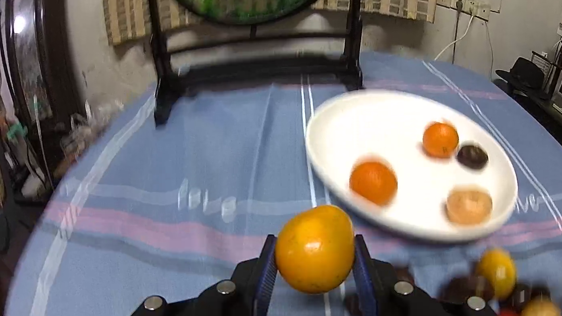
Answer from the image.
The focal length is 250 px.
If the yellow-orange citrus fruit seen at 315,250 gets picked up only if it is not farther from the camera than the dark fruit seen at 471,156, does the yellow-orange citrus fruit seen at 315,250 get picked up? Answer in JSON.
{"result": "yes"}
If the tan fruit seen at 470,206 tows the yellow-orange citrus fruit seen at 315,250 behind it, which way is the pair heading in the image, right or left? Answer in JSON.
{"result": "right"}
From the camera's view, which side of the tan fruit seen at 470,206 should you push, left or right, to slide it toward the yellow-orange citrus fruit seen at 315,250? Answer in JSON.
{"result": "right"}
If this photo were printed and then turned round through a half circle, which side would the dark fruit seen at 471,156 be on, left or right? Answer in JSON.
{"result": "left"}
